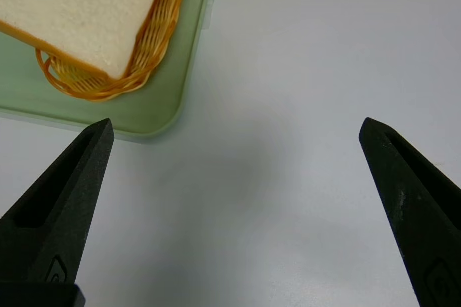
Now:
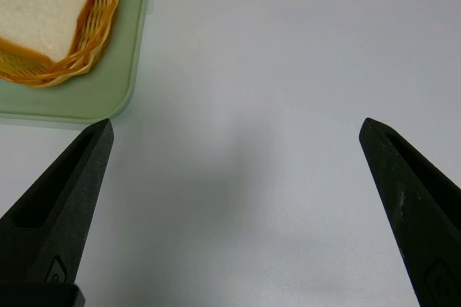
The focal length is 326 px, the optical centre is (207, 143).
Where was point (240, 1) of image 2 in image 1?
[300, 21]
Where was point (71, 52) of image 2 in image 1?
[128, 68]
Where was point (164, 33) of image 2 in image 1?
[219, 50]
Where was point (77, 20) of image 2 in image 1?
[136, 36]
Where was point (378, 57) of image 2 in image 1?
[446, 93]
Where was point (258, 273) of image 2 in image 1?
[292, 306]
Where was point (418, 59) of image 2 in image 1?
out of view
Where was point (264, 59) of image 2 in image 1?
[320, 85]
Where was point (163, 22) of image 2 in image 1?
[218, 38]
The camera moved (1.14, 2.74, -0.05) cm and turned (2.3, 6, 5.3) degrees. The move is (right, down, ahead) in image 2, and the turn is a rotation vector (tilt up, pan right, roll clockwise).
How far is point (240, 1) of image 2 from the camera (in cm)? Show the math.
Match in image 1: (300, 21)
Lens distortion: small
Corrected for the turn = (300, 21) rotated by (-2.3, -6, -5.3) degrees = (252, 32)
Disparity in y = 32 - 1 = 31 px
Pixels from centre = 32 - 143 = -111 px
Depth = (focal length * move down - pixels from centre * move ahead) / disparity = (326 * 2.74 - (-111) * (-0.05)) / 31 = (893.24 - 5.55) / 31 = 887.69 / 31 = 28.6 cm
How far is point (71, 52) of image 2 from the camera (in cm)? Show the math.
Match in image 1: (128, 68)
Lens distortion: small
Corrected for the turn = (128, 68) rotated by (-2.3, -6, -5.3) degrees = (85, 89)
Disparity in y = 89 - 52 = 37 px
Pixels from centre = 89 - 143 = -54 px
Depth = (focal length * move down - pixels from centre * move ahead) / disparity = (326 * 2.74 - (-54) * (-0.05)) / 37 = (893.24 - 2.7) / 37 = 890.54 / 37 = 24.1 cm
